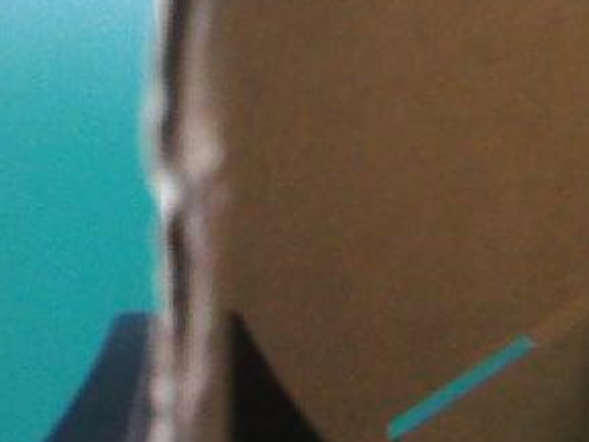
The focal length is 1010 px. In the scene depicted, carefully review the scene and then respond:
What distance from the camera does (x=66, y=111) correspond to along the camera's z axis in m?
0.438

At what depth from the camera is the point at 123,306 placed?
449 millimetres

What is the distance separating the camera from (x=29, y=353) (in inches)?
19.18

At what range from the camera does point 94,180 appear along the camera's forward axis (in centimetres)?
43.9

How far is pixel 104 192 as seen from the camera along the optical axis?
43.8 centimetres

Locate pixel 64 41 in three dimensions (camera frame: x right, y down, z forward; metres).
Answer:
(-0.101, -0.078, 0.430)

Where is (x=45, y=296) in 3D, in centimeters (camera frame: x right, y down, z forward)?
(-11.7, 3.6, 47.2)

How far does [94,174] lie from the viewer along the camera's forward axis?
1.436ft

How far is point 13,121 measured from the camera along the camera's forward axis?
45.6 cm

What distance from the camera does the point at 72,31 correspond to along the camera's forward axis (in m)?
0.426

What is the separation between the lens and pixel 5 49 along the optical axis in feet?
1.473

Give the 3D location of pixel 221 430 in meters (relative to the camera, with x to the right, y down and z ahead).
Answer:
(-0.007, 0.019, 0.092)
